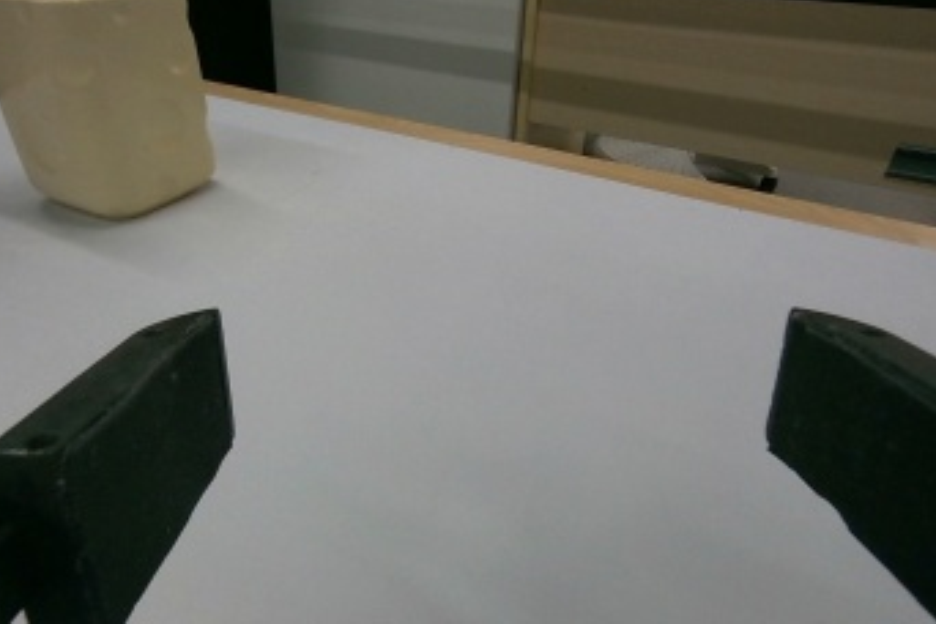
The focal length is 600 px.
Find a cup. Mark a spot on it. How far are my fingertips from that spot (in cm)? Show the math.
Where the fingertips would meet: at (494, 340), depth ~ 11.2 cm
Cup: at (83, 39), depth ~ 26.9 cm
Forward = object depth - fingertip depth = 26.9 - 11.2 = 15.7 cm
Right of the fingertips ~ -17.5 cm
Down from the fingertips ~ -12.6 cm
Total distance = sqrt(forward**2 + right**2 + down**2) = sqrt(15.7**2 + (-17.5)**2 + (-12.6)**2) = 26.7 cm
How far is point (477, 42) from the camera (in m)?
1.419
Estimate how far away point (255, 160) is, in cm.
40.4
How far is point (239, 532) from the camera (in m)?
0.164
